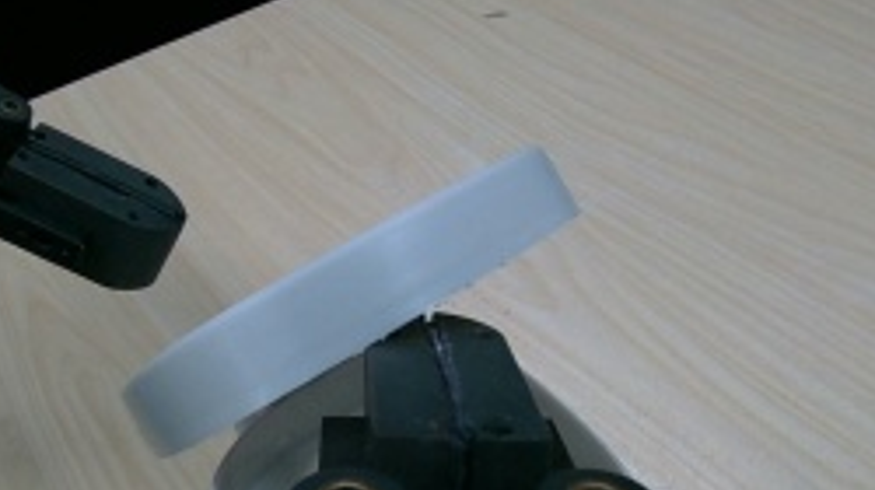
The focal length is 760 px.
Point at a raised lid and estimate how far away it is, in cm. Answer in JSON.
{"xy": [358, 295], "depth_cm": 9.4}
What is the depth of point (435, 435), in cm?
8.1
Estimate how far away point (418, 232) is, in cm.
9.5
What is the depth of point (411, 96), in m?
0.407
